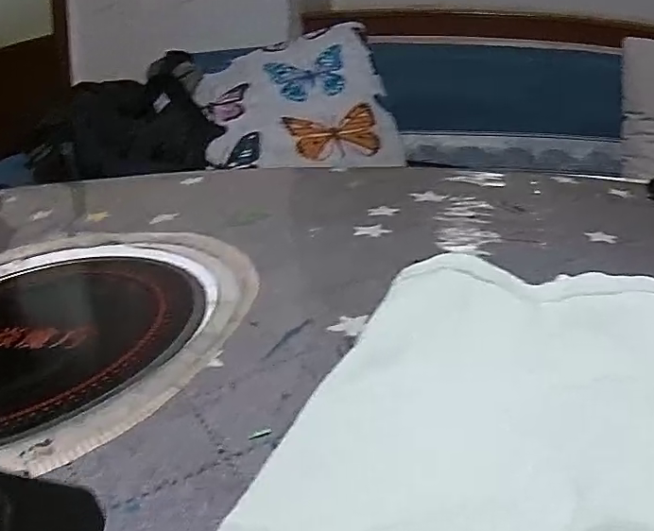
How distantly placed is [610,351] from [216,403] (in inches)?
6.33

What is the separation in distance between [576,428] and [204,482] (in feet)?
0.430

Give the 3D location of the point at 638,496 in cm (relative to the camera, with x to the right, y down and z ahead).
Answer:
(8.3, 6.1, 16.9)

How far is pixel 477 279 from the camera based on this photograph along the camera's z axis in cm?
32.2

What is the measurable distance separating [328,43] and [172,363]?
162.5 centimetres

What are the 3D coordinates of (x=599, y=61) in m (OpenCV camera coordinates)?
(0.695, -0.578, 1.751)

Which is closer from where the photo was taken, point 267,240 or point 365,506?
point 365,506

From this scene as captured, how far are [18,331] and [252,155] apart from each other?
1.329m

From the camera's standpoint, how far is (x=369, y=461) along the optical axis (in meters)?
0.221

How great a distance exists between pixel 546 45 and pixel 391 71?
1.412 feet

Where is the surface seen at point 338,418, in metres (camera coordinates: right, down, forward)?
(0.004, 0.054, 0.247)

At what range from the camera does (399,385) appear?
0.257 m

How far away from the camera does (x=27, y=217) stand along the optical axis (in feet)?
2.038

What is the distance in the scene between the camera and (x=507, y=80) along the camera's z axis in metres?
1.835

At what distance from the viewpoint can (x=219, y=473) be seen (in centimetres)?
24.5

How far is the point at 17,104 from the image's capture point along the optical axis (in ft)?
8.307

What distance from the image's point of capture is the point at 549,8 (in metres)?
2.350

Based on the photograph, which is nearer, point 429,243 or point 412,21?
point 429,243

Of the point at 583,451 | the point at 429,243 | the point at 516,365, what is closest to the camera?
the point at 583,451

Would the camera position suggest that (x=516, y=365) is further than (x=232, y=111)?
No

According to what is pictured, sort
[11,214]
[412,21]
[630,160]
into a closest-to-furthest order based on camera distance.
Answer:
1. [11,214]
2. [630,160]
3. [412,21]

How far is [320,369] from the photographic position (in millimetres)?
307

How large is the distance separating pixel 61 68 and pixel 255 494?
2.400 metres
